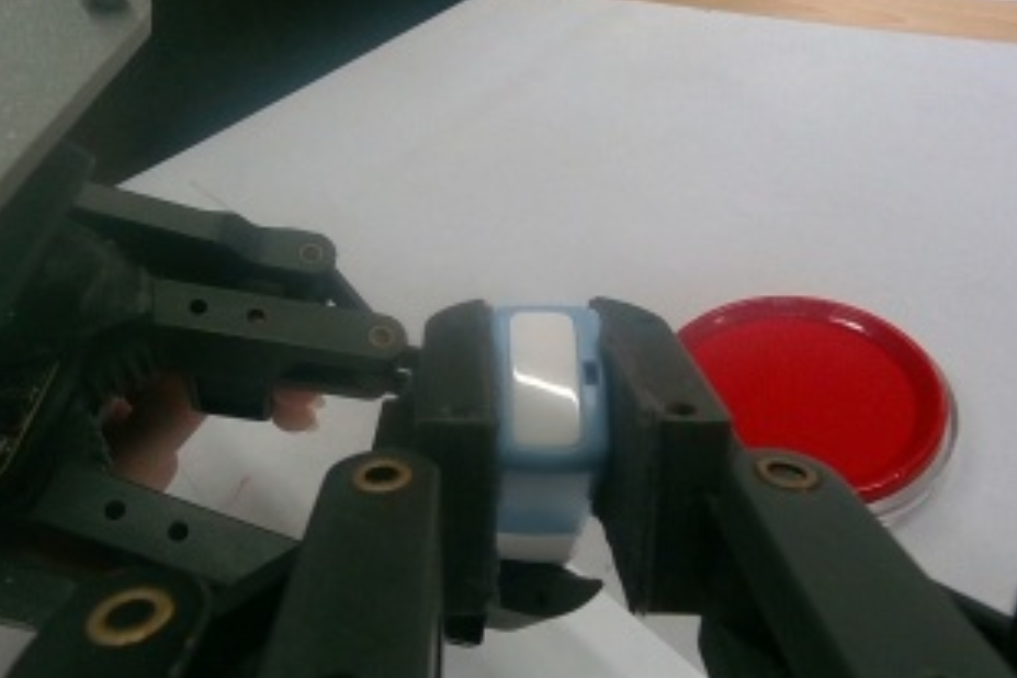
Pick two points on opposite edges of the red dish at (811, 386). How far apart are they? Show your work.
Physical span ≈ 7.6 cm
Edge pixels: (694, 319), (948, 450)
Span in the image = √((948 − 694)² + (450 − 319)²) = 286 px
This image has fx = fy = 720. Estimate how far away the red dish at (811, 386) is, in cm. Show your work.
Depth = focal length × physical span ÷ span in the image = 720 × 7.6 ÷ 286 = 19.1 cm
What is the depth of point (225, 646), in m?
0.061
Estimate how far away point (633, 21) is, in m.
0.450
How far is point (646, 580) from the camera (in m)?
0.077
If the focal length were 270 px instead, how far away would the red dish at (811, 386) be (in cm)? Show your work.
Depth = focal length × physical span ÷ span in the image = 270 × 7.6 ÷ 286 = 7.2 cm
